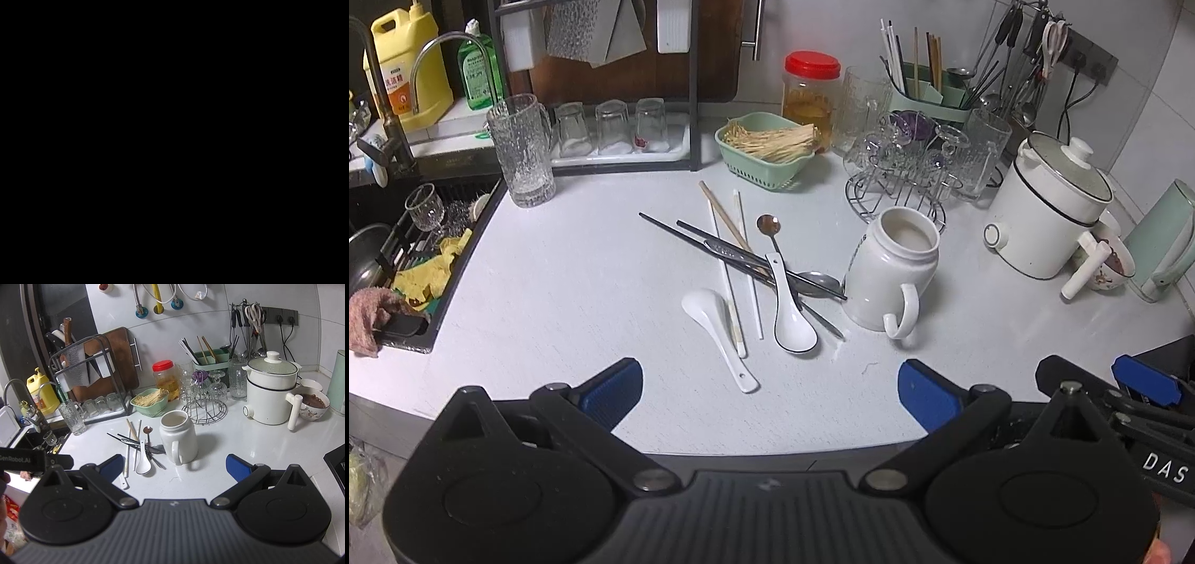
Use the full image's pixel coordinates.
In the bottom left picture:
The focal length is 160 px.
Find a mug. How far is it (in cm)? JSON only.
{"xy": [179, 440], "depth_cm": 35.7}
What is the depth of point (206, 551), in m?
0.032
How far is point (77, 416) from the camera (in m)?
0.625
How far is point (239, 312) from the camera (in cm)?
51.8
